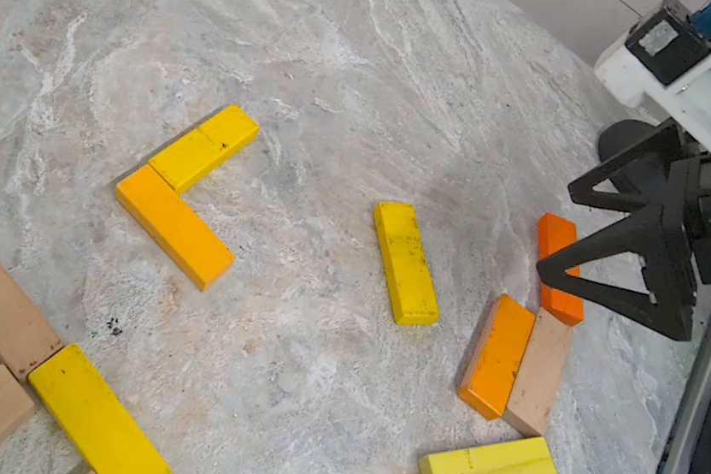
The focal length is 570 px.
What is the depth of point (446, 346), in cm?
40.7
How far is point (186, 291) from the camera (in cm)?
37.1
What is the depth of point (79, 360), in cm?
31.8
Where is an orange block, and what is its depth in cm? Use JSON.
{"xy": [505, 335], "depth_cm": 41.1}
